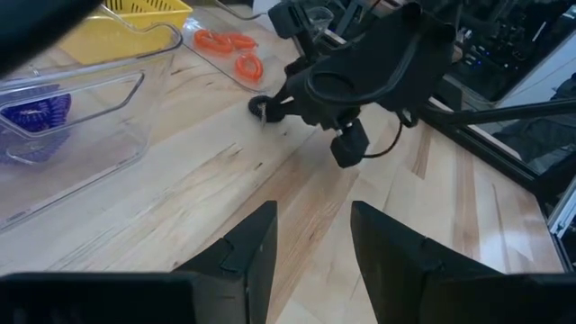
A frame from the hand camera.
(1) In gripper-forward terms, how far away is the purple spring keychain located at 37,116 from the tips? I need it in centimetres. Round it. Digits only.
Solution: 12
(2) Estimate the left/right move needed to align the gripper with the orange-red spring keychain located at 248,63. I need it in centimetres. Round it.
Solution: left: 8
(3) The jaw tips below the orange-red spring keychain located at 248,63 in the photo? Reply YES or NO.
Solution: YES
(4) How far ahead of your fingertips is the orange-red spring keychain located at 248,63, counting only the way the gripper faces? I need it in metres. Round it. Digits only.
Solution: 0.38
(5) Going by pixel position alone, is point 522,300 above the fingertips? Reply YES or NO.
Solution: NO
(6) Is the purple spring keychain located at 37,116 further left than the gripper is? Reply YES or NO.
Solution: YES
